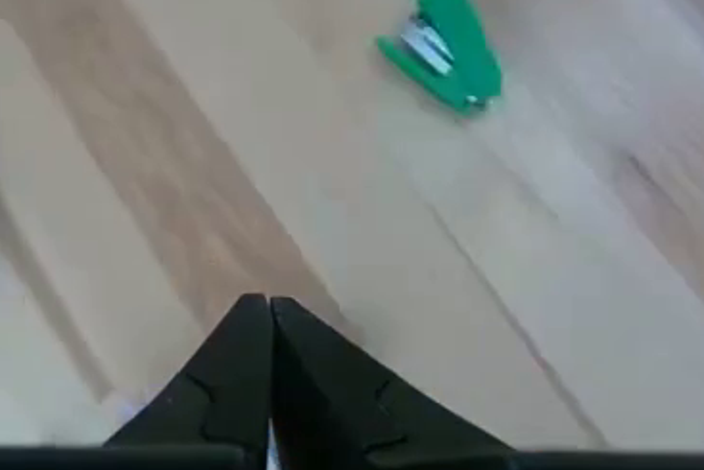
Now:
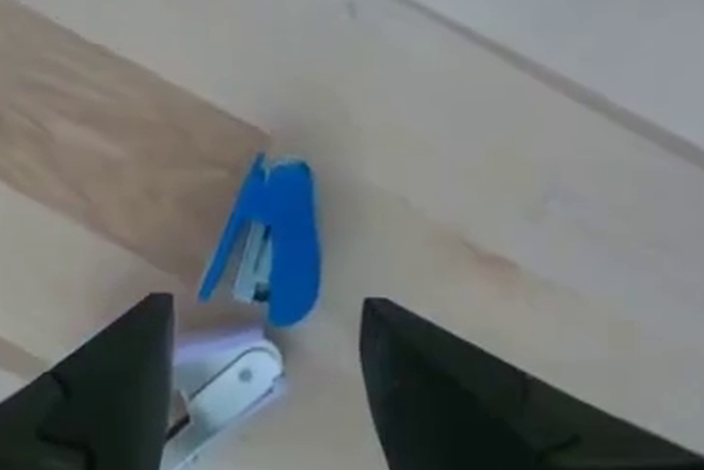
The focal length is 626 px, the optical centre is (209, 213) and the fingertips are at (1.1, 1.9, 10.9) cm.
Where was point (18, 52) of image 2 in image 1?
[208, 172]
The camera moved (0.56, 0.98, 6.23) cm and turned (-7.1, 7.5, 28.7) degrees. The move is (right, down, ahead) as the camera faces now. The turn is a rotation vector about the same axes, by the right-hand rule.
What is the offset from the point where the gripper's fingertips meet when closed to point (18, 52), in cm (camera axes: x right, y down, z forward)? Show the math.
In image 1: (208, 172)
Lens distortion: small
With the camera's turn undone = (208, 172) rotated by (7.1, -7.5, -28.7) degrees = (89, 122)
Disparity in x = 89 - 18 = 71 px
Pixels from centre = 89 - 209 = -120 px
Depth = (focal length * move right - pixels from centre * move ahead) / disparity = (626 * 0.56 - (-120) * 6.23) / 71 = (350.56 - (-747.6)) / 71 = 1098.16 / 71 = 15.5 cm
Right of the camera = (x - centre x) * depth / focal length = (18 - 209) * 15.5 / 626 = -4.7 cm
Down from the camera = (y - centre y) * depth / focal length = (52 - 213) * 15.5 / 626 = -4.0 cm
Offset = (right, down, depth) - fingertips = (-4.7, -4.0, 15.5) - (1.1, 1.9, 10.9) = (-5.8, -5.9, 4.6) cm
Would closing now pinch that exact spot? no
